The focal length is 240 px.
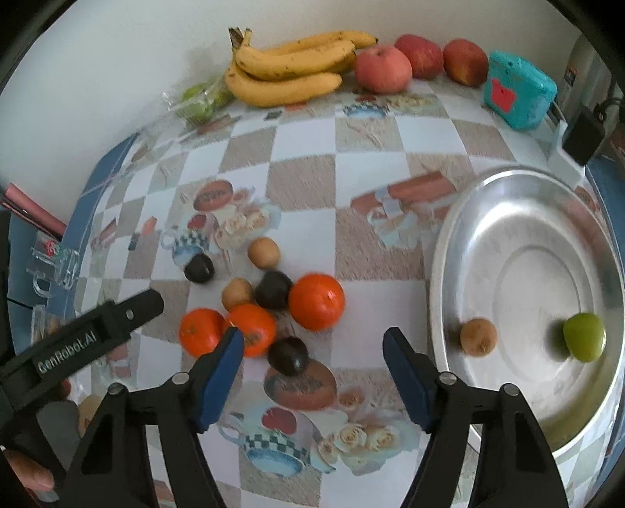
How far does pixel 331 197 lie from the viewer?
0.20 m

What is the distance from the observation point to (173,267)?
8.53 inches

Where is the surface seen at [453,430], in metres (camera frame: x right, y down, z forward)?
(0.039, 0.045, 0.047)

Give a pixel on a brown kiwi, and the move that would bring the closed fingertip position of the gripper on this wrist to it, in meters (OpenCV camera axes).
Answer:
(478, 337), offset (0.101, 0.005, -0.013)

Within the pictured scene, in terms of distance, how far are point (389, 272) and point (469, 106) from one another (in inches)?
9.93

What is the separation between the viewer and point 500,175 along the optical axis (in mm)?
132

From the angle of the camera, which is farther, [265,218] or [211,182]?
[211,182]

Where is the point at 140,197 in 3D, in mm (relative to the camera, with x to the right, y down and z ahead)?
(-248, -103, 274)

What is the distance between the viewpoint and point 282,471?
5.16 inches

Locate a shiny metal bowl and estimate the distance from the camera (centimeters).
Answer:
(449,250), 13.1 centimeters

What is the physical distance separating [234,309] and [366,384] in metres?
0.10

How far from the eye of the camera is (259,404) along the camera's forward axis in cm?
15.4

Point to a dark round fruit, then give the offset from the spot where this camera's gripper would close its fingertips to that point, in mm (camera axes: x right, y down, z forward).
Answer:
(288, 356), offset (-16, 19, 16)

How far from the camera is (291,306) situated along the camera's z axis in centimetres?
14.8

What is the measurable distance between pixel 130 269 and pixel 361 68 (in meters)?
0.37

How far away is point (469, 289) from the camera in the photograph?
0.14 m

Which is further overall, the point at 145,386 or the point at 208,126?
the point at 208,126

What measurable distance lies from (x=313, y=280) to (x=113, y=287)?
0.917 ft

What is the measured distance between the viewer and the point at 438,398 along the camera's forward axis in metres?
0.06

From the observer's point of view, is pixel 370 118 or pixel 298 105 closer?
pixel 370 118

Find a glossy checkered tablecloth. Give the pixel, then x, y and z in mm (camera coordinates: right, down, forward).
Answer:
[304, 172], at (-6, -89, 210)

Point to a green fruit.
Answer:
[584,336]
